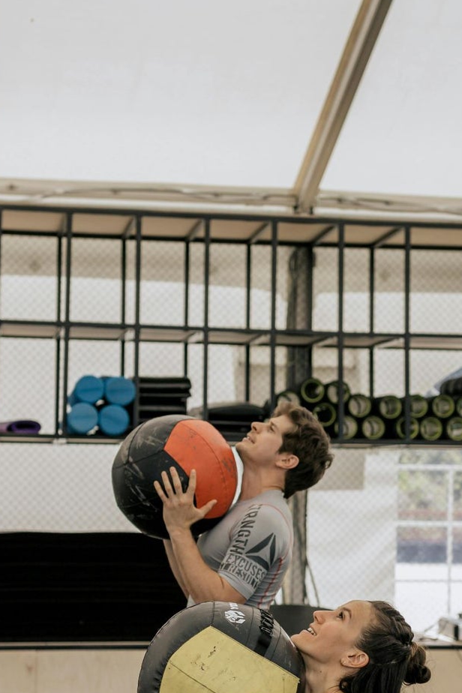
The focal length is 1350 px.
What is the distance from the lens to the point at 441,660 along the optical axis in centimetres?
670

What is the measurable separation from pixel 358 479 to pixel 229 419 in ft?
2.89

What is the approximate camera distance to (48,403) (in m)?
7.04

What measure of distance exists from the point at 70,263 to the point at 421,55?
193 cm

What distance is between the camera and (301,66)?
20.5 feet

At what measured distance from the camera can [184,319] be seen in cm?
678

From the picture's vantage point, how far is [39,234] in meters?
7.25

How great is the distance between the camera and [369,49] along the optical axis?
6065 millimetres

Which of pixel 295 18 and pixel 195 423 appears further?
pixel 295 18

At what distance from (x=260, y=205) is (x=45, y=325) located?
129 cm

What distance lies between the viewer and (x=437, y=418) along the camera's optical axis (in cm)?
684

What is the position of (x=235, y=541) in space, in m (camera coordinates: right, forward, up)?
(0.01, 3.42, -0.50)

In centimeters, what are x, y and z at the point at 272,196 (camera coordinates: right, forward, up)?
(21, 695, 75)

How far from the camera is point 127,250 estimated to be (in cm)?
740

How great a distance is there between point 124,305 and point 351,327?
4.25 ft

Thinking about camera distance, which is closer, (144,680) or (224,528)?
(144,680)

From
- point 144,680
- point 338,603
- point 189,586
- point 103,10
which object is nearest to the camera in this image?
point 144,680

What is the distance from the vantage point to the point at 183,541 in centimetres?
337

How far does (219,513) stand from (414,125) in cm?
352

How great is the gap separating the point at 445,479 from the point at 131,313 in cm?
207

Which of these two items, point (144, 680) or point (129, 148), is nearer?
point (144, 680)

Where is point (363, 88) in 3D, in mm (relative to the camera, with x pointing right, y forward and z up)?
(607, 6335, 1173)

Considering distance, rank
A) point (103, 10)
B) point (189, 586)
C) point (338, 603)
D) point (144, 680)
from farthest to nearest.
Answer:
1. point (338, 603)
2. point (103, 10)
3. point (189, 586)
4. point (144, 680)
